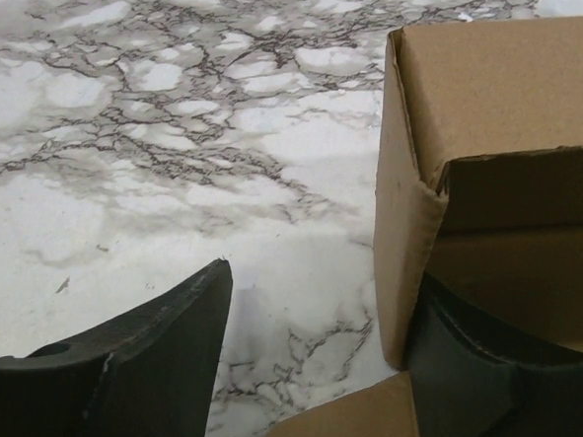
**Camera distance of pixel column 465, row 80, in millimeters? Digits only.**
88

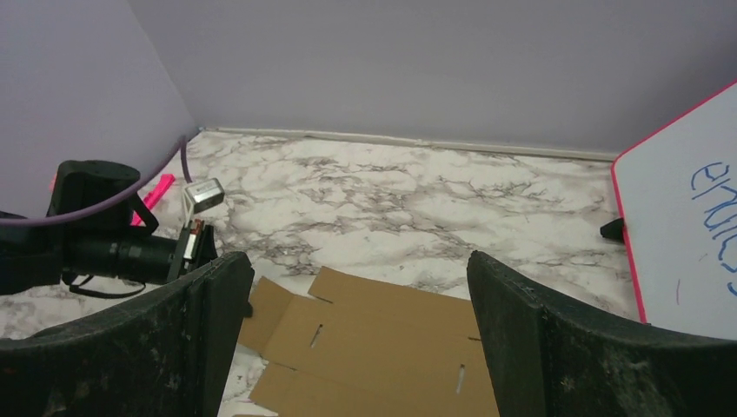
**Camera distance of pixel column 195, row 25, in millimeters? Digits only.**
781

